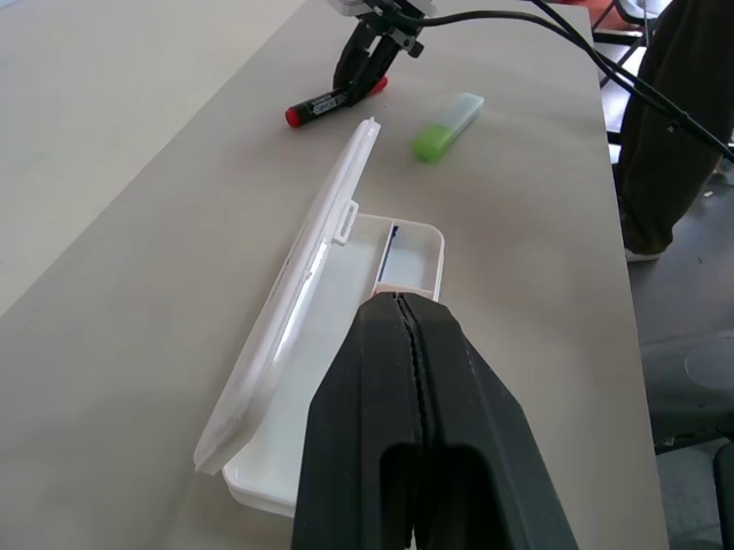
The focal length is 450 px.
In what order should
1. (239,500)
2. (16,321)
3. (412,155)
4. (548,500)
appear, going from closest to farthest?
(548,500), (239,500), (16,321), (412,155)

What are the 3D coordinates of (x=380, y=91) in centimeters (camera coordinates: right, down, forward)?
(1.6, -20.5, 50.0)

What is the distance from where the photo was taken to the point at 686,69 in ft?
2.862

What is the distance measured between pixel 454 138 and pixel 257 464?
1.128 feet

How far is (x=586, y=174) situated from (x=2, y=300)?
1.626 ft

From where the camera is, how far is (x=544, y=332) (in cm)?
29.8

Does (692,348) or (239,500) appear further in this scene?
(692,348)

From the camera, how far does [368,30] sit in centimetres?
41.1

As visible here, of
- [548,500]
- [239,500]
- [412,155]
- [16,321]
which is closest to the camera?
[548,500]

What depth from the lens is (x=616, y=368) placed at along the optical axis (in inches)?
11.06

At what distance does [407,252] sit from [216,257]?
147mm

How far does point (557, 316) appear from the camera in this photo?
0.308m

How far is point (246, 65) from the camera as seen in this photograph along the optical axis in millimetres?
535

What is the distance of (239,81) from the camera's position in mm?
515

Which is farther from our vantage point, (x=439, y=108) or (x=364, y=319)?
(x=439, y=108)

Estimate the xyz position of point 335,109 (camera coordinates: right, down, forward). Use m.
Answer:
(-0.031, -0.169, 0.459)

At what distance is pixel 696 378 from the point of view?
405mm

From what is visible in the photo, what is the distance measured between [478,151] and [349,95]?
14.1 centimetres

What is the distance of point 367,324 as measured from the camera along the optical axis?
7.6 centimetres

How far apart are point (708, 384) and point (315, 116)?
44.4cm

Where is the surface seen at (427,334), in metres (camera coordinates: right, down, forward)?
(0.010, 0.010, 0.074)

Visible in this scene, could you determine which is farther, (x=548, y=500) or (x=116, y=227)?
(x=116, y=227)

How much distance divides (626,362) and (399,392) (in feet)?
0.909
